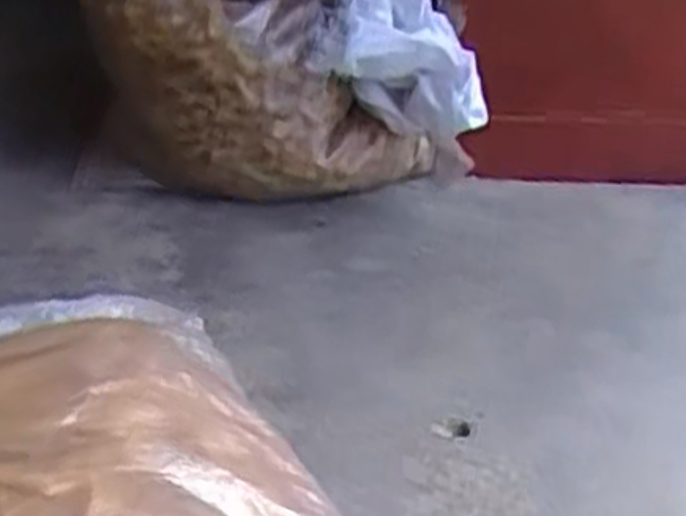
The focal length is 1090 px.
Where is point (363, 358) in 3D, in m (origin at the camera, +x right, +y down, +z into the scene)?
(0.022, 0.108, 1.177)

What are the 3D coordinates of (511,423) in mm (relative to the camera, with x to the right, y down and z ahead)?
(170, 166, 1120)

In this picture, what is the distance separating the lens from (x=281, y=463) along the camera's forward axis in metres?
0.912

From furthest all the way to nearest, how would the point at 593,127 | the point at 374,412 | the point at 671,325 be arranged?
the point at 593,127 → the point at 671,325 → the point at 374,412

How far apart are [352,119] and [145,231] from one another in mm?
306

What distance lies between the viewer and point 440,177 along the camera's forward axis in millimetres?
1526

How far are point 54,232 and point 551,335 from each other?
0.608 meters

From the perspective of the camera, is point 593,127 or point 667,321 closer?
point 667,321

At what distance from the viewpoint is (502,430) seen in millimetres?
1114

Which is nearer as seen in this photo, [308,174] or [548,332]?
[548,332]

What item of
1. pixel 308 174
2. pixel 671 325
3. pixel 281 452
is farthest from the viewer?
pixel 308 174

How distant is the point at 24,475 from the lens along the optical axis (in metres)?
0.747

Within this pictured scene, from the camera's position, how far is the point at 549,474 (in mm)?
1061

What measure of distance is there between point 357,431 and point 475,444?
0.117m

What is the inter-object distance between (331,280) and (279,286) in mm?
61

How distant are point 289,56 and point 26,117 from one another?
1.644 feet

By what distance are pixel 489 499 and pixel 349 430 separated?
156 mm

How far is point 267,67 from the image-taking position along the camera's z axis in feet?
4.450

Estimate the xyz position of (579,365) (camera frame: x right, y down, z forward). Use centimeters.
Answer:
(25.4, 11.5, 119.7)

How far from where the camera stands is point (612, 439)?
3.618ft

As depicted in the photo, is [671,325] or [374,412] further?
[671,325]

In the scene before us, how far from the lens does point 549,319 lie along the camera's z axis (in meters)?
1.256

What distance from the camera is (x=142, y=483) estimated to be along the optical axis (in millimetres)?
780
